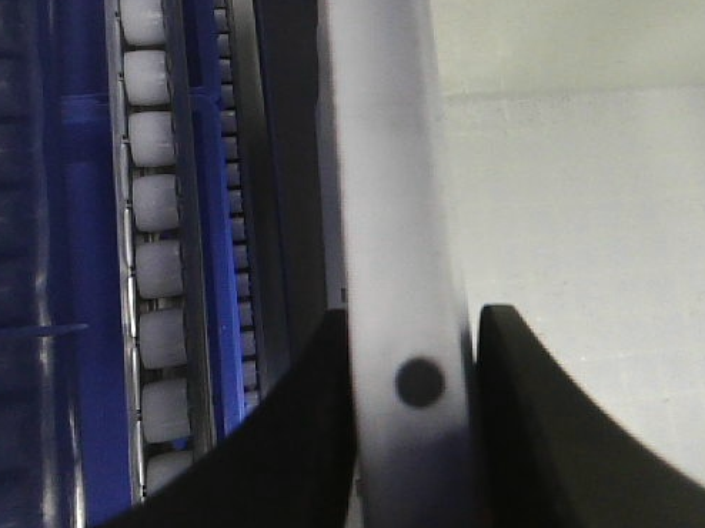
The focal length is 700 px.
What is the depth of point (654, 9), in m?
0.27
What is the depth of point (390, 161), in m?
0.10
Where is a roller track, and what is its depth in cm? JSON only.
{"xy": [153, 197], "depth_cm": 37.8}
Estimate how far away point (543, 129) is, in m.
0.33
